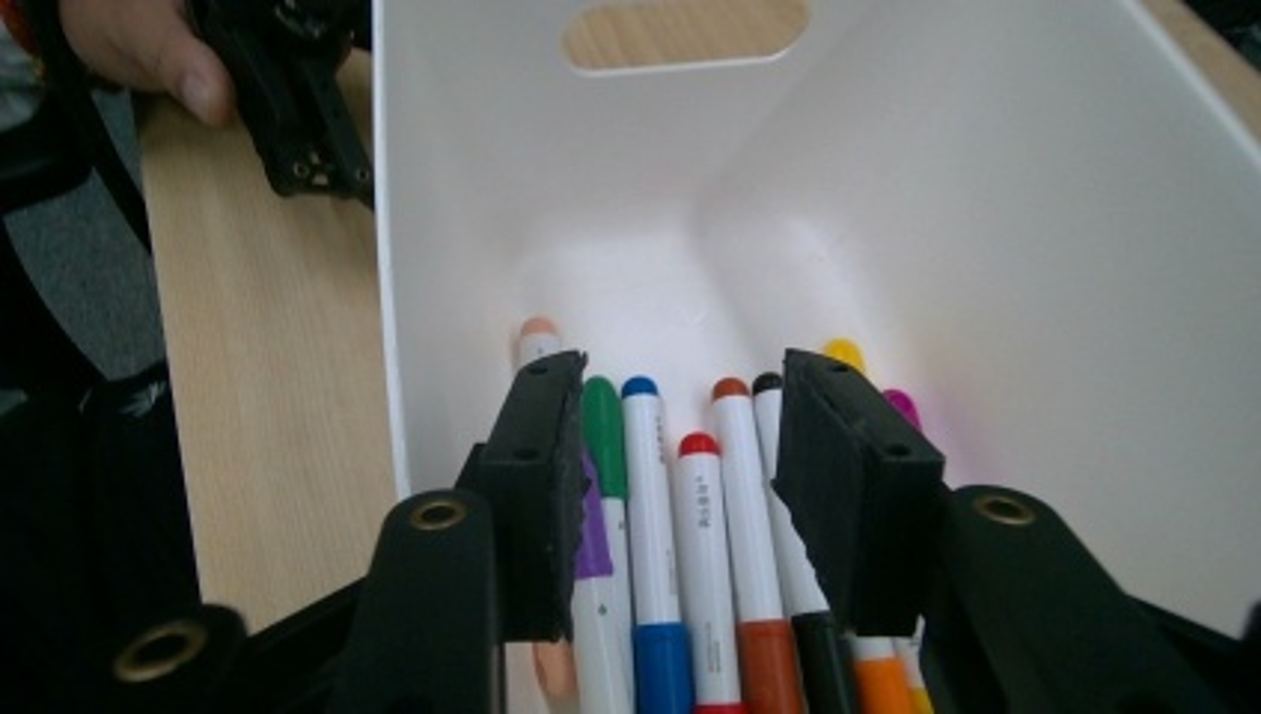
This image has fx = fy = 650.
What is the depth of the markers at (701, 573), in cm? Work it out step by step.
Physical size ~ 1.7 cm
Edges: (679, 576), (729, 571)
Size in the image = sqrt((729 - 679)**2 + (576 - 571)**2) = 50 px
Distance from the camera = focal length * physical size / size in the image = 650 * 1.7 / 50 = 22.1 cm
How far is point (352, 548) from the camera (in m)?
0.230
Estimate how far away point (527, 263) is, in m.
0.271
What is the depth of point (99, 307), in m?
0.963
